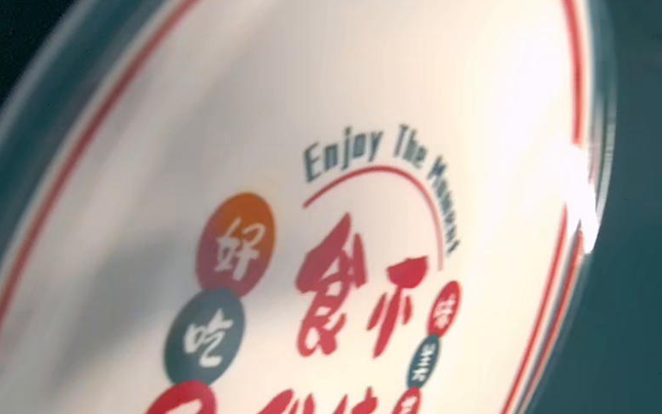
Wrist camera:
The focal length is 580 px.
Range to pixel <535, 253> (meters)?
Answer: Pixel <535, 253> sits about 0.200 m away.
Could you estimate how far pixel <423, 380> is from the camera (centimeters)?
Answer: Roughly 18.4 cm from the viewpoint.
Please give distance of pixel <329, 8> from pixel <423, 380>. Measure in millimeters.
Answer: Around 116 mm.
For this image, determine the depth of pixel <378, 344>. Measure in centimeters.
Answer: It's 16.4 cm away.
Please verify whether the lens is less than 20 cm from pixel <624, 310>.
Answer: no
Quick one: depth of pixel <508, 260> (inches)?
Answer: Maybe 7.6 in.
